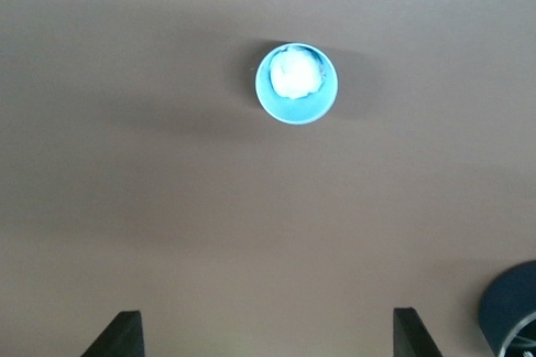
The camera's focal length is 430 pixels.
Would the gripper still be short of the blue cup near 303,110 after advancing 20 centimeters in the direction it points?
yes

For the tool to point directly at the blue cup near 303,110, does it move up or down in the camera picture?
up

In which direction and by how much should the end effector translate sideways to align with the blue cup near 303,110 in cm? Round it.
2 right

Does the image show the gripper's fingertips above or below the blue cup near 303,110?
below

